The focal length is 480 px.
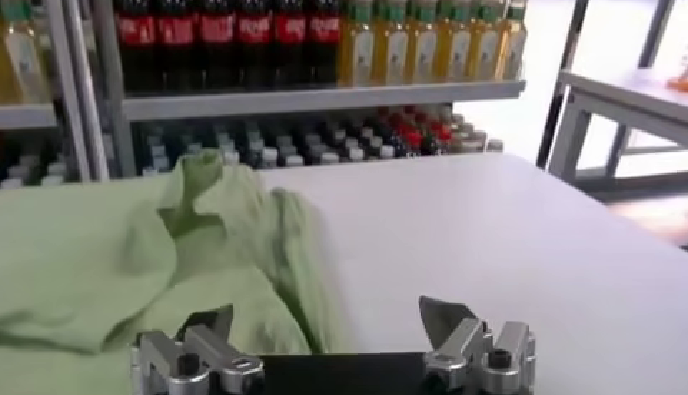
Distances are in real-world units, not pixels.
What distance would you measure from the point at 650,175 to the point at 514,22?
1.730 m

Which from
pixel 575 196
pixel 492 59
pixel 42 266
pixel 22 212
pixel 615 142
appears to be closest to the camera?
pixel 42 266

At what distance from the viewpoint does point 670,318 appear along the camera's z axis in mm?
292

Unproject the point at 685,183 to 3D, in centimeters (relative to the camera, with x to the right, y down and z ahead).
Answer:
(167.2, -6.5, 240.8)

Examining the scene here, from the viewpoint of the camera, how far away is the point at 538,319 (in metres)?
0.281

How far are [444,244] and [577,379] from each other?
0.423 feet

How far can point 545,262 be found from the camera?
1.105ft

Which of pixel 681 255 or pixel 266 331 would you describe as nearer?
pixel 266 331

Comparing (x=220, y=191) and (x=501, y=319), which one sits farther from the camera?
(x=220, y=191)

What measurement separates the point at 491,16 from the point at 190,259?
0.950 m

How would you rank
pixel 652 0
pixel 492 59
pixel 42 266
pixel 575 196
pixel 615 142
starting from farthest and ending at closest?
pixel 615 142
pixel 652 0
pixel 492 59
pixel 575 196
pixel 42 266

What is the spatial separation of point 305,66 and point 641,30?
1.702 meters

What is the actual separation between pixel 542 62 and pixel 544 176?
57.44 inches

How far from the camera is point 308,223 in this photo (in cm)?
35.4

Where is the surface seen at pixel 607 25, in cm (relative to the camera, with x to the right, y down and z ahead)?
(102.8, -67.4, 192.6)

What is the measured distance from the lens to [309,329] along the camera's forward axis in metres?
0.260

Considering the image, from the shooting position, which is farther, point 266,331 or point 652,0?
point 652,0

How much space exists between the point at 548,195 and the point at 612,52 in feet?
6.252

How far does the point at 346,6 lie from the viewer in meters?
0.955

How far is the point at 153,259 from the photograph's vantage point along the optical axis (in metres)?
0.299

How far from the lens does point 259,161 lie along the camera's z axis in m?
1.004

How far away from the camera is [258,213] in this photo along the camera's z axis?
362 millimetres

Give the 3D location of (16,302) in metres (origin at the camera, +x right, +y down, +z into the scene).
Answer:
(-0.185, 0.059, 0.254)
